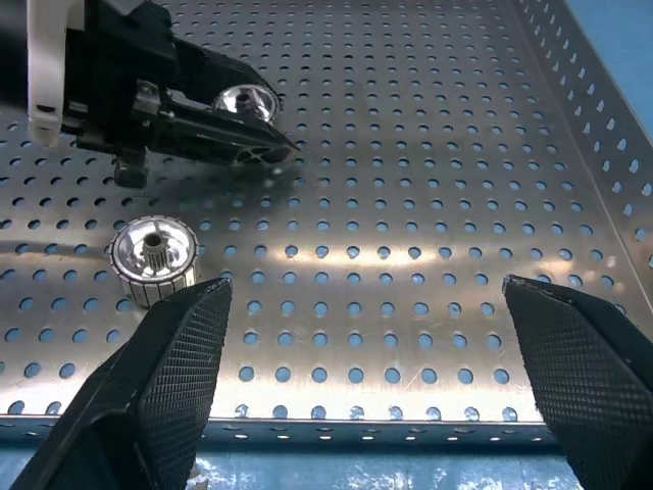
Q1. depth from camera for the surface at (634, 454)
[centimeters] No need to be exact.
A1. About 6 centimetres

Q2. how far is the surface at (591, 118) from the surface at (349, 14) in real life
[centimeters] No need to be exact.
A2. About 21 centimetres

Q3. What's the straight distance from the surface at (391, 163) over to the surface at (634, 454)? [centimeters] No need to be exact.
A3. About 20 centimetres

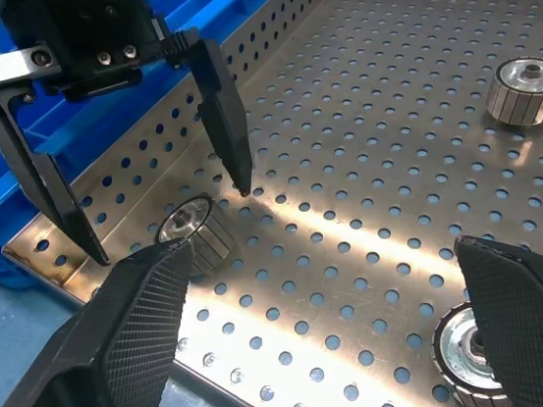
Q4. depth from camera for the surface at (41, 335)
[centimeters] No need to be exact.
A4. About 20 centimetres

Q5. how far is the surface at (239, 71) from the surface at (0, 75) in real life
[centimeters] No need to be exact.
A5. About 19 centimetres

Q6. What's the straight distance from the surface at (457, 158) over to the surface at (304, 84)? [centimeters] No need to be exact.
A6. About 13 centimetres

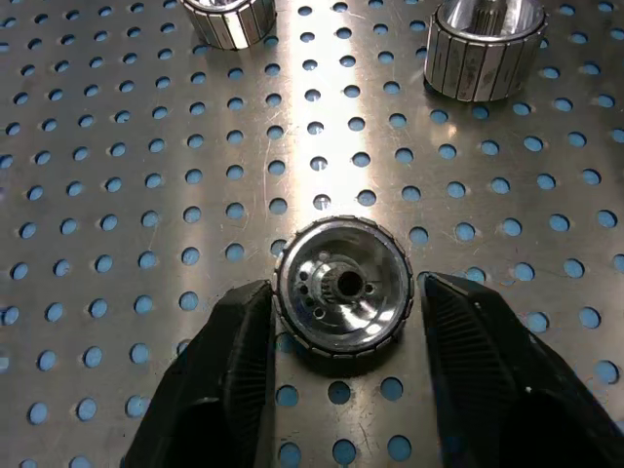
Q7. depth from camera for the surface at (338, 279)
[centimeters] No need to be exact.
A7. About 10 centimetres

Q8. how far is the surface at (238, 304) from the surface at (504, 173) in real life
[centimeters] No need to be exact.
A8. About 9 centimetres

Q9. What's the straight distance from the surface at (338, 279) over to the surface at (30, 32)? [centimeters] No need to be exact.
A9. About 18 centimetres

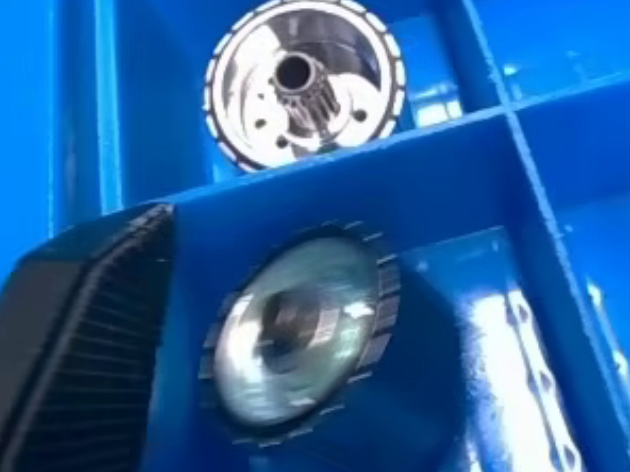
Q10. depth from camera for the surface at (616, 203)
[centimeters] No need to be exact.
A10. About 14 centimetres

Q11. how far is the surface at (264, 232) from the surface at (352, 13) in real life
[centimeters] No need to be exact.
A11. About 4 centimetres

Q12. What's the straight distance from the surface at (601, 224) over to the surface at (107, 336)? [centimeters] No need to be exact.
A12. About 9 centimetres

